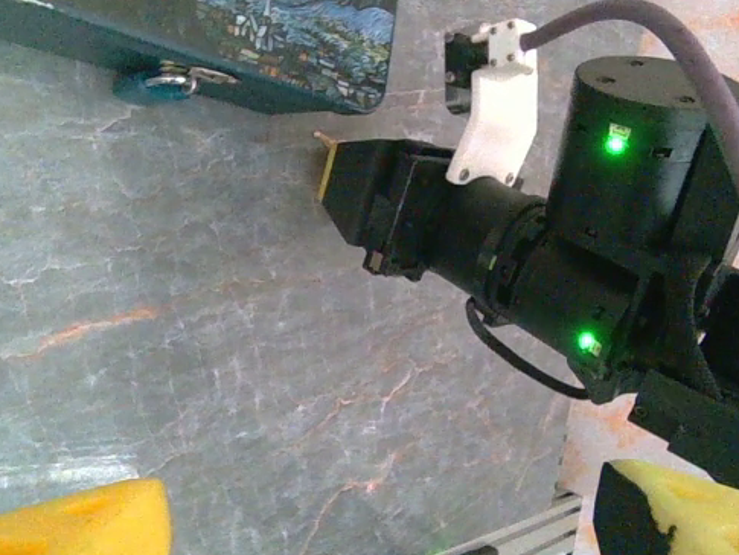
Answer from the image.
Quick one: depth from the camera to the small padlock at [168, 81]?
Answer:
24.6 cm
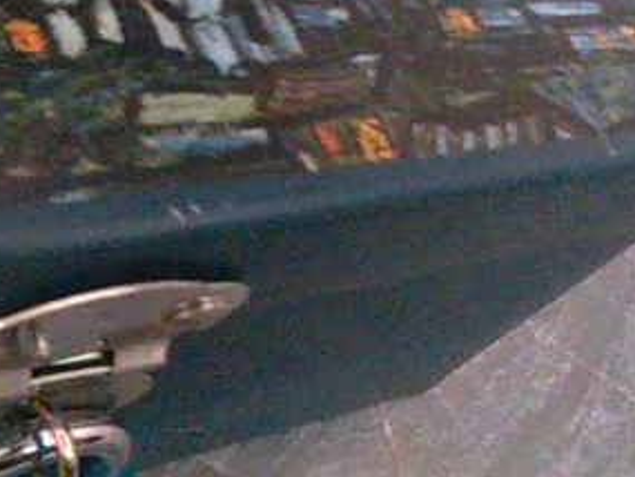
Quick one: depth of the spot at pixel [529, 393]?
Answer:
15.6 cm
